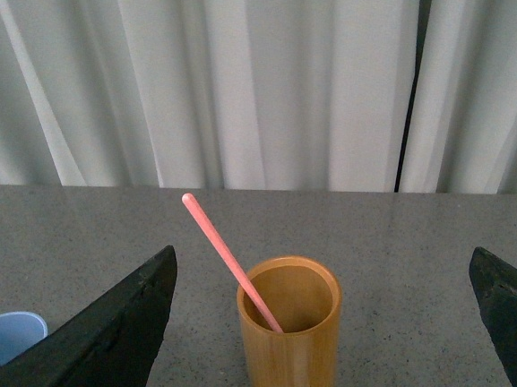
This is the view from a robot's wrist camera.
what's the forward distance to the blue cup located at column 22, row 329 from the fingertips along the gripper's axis 4.5 inches
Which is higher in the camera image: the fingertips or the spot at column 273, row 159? the spot at column 273, row 159
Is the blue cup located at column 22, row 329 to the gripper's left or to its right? left
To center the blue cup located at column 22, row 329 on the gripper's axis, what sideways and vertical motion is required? 9.0 inches to the left and 7.4 inches down
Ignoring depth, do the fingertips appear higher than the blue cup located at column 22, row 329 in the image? yes
